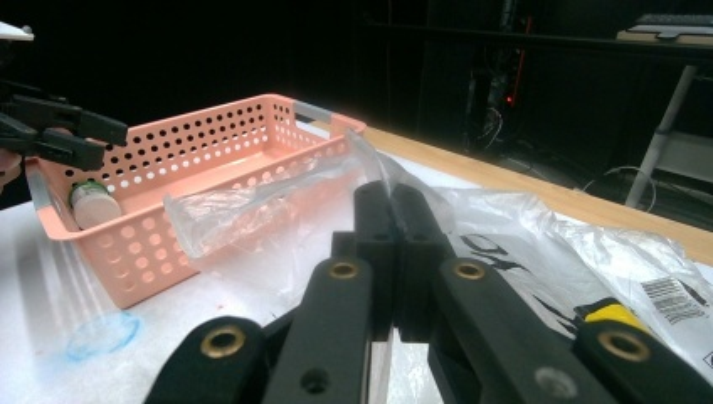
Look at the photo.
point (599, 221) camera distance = 0.397 metres
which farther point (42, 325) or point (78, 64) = point (78, 64)
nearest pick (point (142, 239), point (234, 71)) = point (142, 239)
